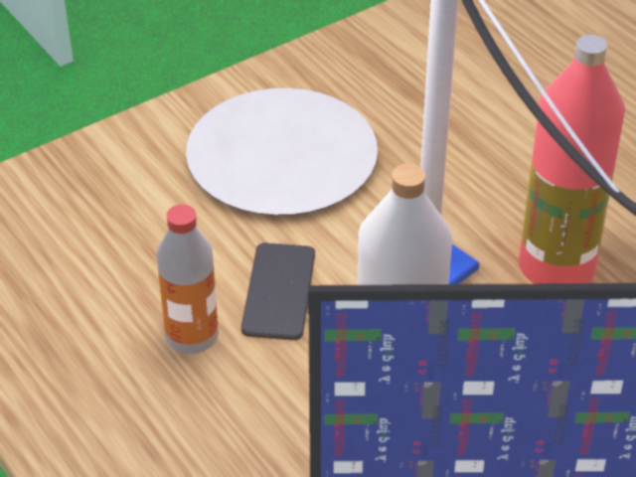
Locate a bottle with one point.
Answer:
(559, 183)

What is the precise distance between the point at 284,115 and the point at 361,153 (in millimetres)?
124

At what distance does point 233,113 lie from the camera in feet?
6.18

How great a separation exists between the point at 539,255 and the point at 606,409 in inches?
20.32

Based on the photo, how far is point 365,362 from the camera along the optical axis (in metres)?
1.11

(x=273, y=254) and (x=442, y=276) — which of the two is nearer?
(x=442, y=276)

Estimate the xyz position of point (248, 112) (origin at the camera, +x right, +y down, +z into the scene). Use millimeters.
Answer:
(-87, -158, 1888)

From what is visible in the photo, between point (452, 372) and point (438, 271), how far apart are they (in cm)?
28.7

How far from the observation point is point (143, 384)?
1.59 meters

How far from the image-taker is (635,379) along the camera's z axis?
1.13m

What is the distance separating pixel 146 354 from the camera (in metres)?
1.61

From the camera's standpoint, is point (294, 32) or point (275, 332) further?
point (294, 32)

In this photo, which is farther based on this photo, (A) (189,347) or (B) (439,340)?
(A) (189,347)

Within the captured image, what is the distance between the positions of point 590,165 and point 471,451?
35.8cm

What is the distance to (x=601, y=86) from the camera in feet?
4.95

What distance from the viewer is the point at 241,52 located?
10.900 feet

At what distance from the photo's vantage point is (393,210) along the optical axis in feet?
4.49

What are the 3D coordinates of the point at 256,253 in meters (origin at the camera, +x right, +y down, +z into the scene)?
(-0.070, 0.018, 1.712)
